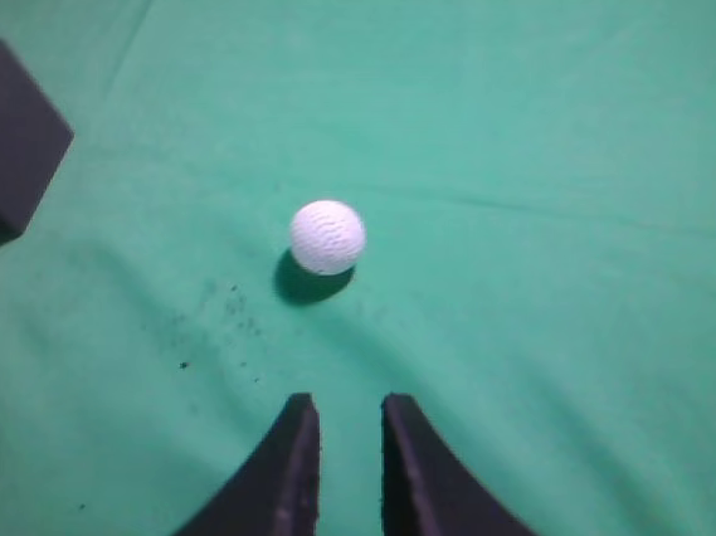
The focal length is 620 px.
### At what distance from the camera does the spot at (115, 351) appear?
32.6 cm

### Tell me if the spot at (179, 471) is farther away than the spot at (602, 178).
no

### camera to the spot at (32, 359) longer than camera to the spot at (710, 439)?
yes

